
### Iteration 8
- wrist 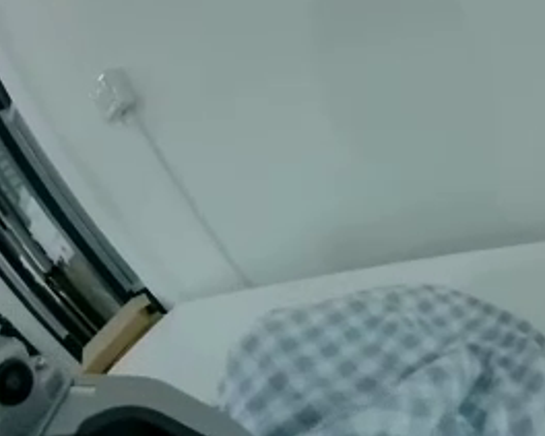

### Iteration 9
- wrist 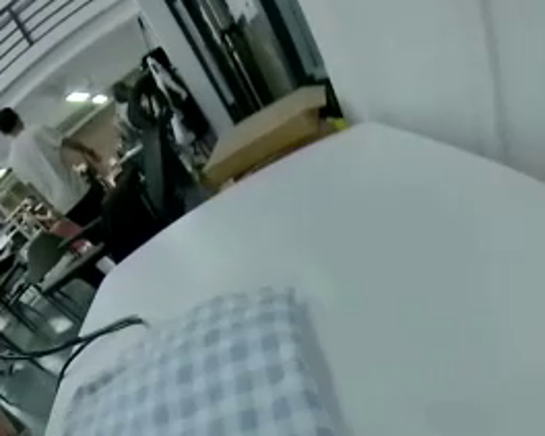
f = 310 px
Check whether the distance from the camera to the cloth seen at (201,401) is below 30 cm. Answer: Yes
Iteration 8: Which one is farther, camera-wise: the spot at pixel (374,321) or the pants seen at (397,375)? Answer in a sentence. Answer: Measured from the camera, the farther of the spot at pixel (374,321) and the pants seen at (397,375) is the spot at pixel (374,321).
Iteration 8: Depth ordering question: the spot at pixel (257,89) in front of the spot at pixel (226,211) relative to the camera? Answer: Yes
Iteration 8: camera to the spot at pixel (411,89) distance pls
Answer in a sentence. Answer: Looking through the camera, the spot at pixel (411,89) is about 41.1 cm away.
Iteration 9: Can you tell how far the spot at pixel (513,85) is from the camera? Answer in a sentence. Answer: The spot at pixel (513,85) is at a depth of 28.9 cm.
